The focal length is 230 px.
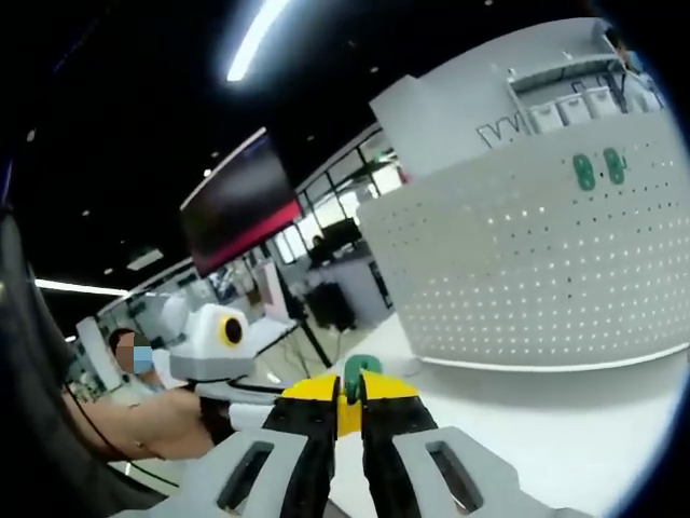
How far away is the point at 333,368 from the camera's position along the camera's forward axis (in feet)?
2.009

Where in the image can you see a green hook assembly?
(356, 369)

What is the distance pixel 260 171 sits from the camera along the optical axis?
2.133ft

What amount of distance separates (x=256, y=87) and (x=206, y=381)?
2.564 metres

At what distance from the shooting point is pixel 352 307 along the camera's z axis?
2.876 metres

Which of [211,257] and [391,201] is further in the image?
[211,257]

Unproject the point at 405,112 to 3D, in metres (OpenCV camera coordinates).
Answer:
(0.712, -1.937, 2.339)

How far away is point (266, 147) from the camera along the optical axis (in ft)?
2.042

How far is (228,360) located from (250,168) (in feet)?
2.235

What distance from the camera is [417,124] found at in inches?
91.82

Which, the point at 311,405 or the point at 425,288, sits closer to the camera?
the point at 311,405

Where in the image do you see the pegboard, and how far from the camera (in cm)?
(516, 259), 25.4 cm

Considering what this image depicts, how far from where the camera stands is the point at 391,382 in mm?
91

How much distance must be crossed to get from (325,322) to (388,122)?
274.3cm

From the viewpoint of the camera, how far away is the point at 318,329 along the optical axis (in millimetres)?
3079

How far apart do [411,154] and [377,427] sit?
2.999 meters

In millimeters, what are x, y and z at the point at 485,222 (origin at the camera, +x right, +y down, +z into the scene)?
(188, -61, 271)

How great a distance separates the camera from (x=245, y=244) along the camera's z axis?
74.7cm

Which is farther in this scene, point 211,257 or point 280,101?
point 280,101
